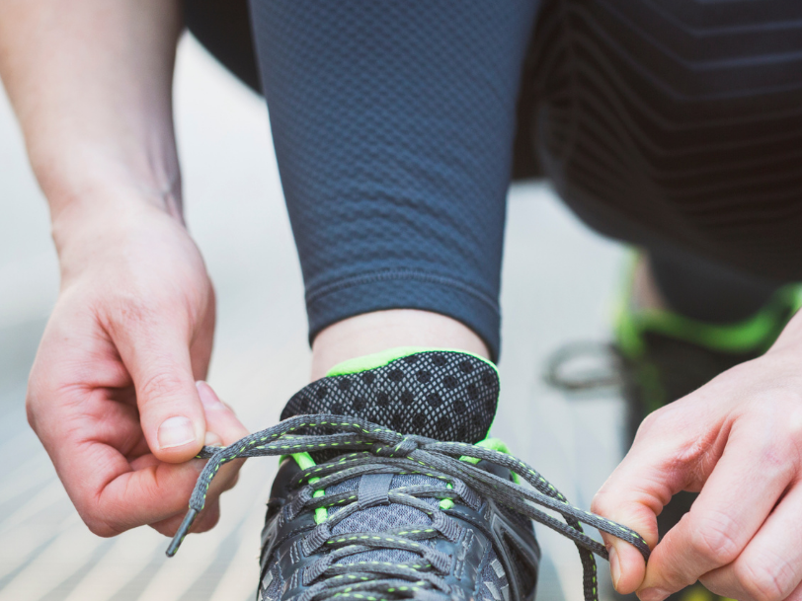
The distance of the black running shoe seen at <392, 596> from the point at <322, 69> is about 20.7 cm.
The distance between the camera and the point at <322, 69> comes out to 57.0 cm.
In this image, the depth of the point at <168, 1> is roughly 66.7 cm.
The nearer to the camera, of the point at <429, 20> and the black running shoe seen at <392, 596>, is the black running shoe seen at <392, 596>.
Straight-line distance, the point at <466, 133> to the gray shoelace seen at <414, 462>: 13.1 cm.
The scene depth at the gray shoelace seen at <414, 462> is 52.2 cm.
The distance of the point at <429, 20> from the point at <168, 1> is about 15.4 cm.
